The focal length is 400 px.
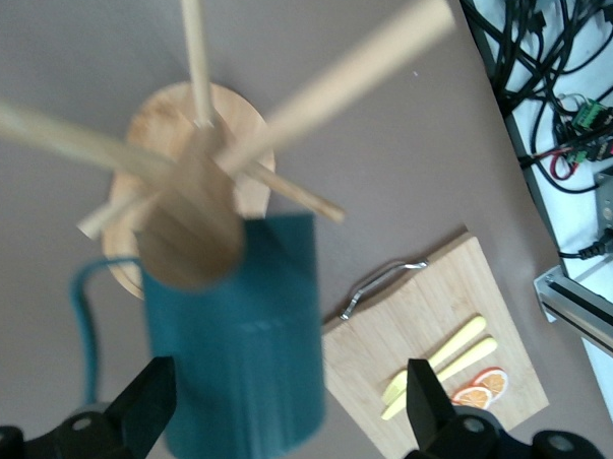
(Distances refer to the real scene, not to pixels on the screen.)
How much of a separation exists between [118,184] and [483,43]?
1.224ft

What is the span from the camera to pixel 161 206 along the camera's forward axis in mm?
116

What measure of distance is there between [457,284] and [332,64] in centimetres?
28.1

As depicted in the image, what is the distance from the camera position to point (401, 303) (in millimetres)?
447

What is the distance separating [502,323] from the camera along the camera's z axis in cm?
49.0

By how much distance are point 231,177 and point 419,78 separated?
30.7 cm

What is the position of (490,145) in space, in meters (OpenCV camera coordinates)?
(0.199, -0.091, 0.422)

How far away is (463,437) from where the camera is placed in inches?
3.95

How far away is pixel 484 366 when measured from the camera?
0.506m

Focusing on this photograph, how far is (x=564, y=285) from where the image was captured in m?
0.480

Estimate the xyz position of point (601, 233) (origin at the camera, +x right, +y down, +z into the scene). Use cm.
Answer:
(38.3, 0.5, 49.8)

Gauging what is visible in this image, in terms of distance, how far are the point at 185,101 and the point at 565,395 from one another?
2.196ft

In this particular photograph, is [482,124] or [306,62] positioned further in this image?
[482,124]

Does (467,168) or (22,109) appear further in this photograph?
(467,168)

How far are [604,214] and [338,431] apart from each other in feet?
1.444

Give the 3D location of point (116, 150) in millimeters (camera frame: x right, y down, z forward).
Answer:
(-81, -34, 169)

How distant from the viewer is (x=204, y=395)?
148 millimetres

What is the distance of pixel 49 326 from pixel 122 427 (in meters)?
0.341

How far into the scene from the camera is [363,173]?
403mm

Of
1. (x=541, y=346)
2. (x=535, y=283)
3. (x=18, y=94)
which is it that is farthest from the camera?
(x=541, y=346)

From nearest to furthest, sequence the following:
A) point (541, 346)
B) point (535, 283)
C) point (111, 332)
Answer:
point (111, 332), point (535, 283), point (541, 346)

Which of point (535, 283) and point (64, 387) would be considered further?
point (535, 283)

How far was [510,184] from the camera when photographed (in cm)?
44.3
